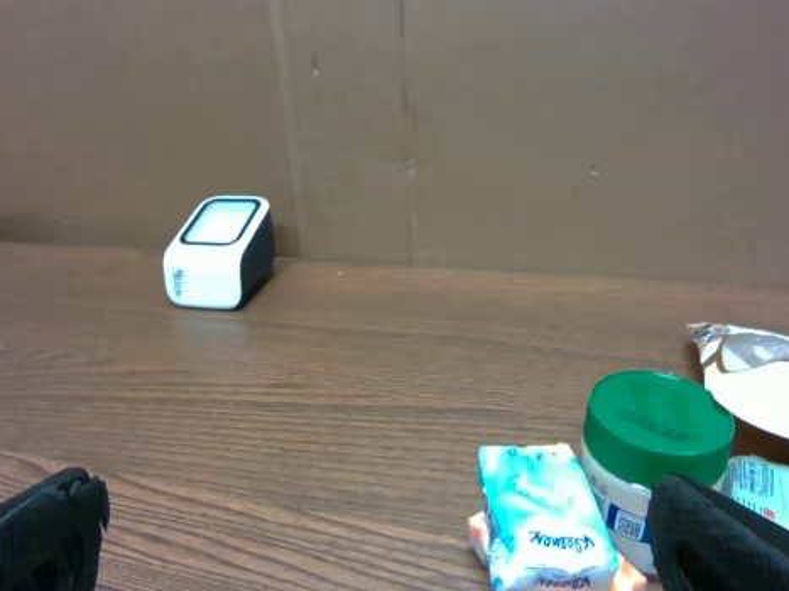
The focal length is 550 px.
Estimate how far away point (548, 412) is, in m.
0.400
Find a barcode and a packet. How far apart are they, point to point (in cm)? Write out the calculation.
Barcode: pixel (631, 525), depth ≈ 26.1 cm
Packet: pixel (551, 547), depth ≈ 23.9 cm
Gap in the image plane ≈ 4.5 cm
Depth gap = 26.1 - 23.9 = 2.2 cm
Distance = √(gap in the image plane² + depth gap²) = √(4.5² + 2.2²) = 5.0 cm
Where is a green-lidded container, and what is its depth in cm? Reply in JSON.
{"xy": [656, 424], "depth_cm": 26.1}
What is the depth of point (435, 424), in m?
0.395
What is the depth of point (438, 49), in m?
0.545
